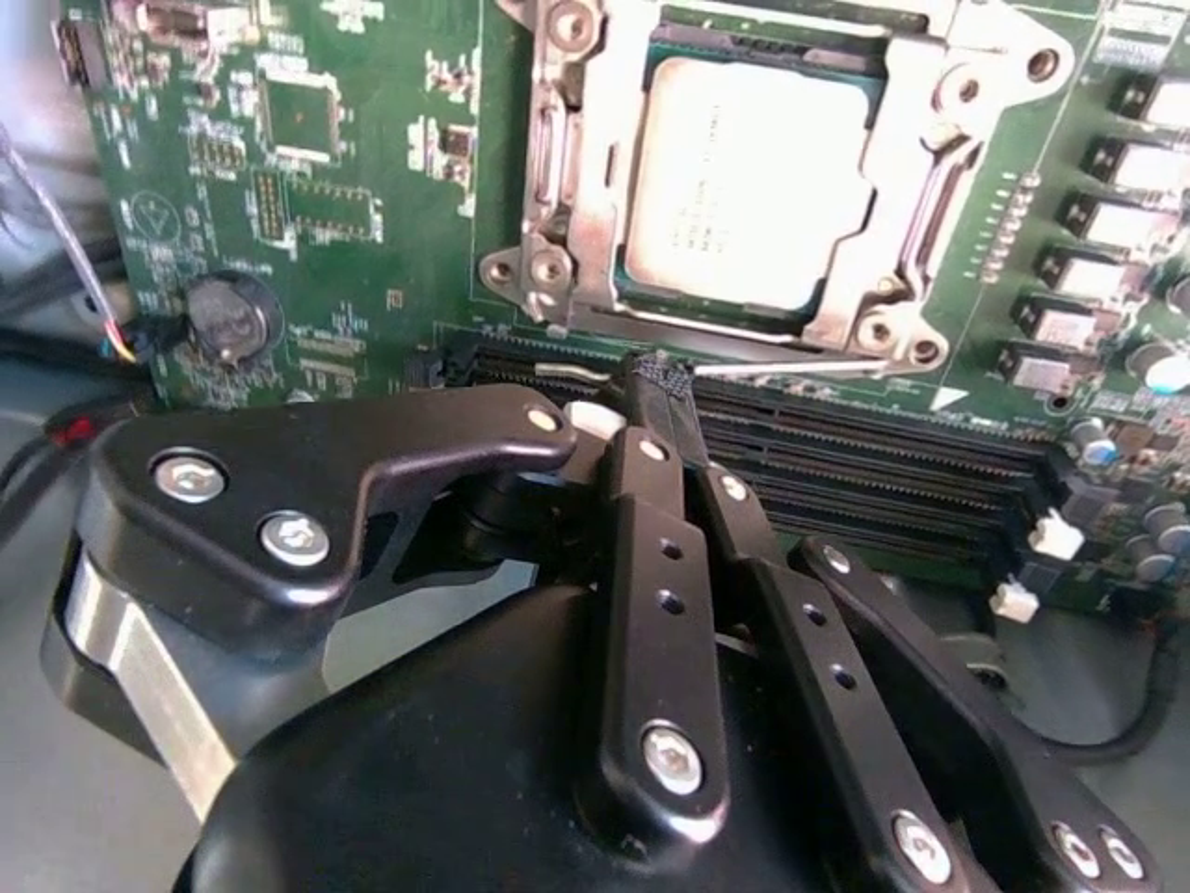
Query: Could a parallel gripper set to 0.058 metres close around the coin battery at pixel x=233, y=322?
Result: yes
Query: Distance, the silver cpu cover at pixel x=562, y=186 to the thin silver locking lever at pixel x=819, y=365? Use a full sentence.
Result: Measured in 3D, the distance from the silver cpu cover at pixel x=562, y=186 to the thin silver locking lever at pixel x=819, y=365 is 0.067 metres.
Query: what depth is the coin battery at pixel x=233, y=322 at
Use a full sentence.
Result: Seen from the camera, the coin battery at pixel x=233, y=322 lies at a depth of 0.178 metres.
